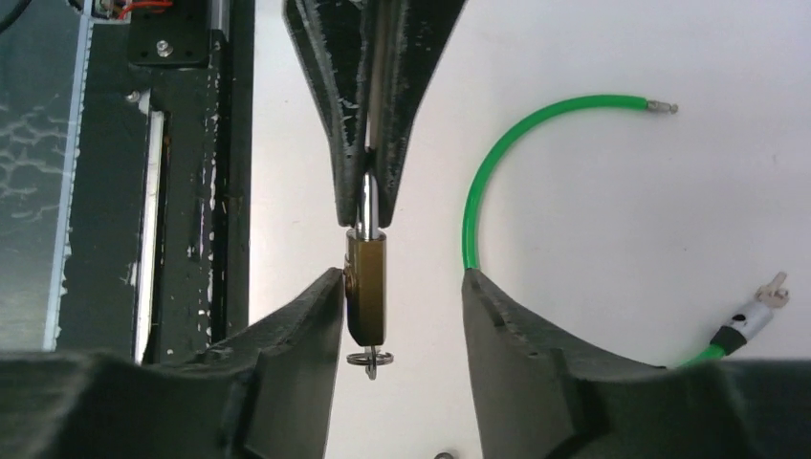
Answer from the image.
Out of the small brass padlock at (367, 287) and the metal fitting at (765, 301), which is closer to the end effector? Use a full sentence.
Between the metal fitting at (765, 301) and the small brass padlock at (367, 287), the end-of-arm tool is nearest to the small brass padlock.
